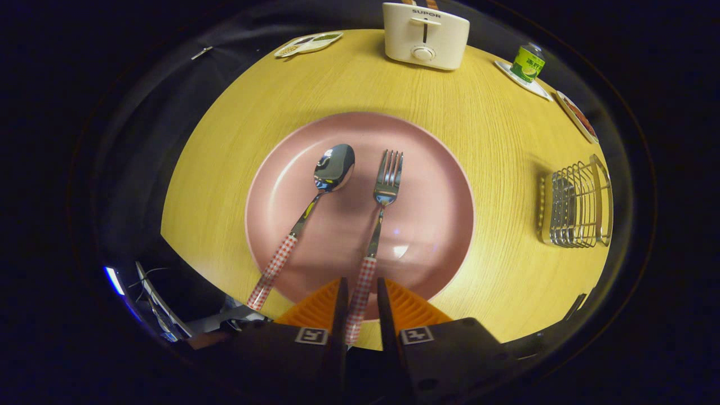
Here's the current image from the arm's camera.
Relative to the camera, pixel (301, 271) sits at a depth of sixteen centimetres.
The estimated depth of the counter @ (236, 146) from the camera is twenty-three centimetres.
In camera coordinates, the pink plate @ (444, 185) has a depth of sixteen centimetres.
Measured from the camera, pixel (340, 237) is seventeen centimetres away.
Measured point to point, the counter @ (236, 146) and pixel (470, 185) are thirty-one centimetres apart.
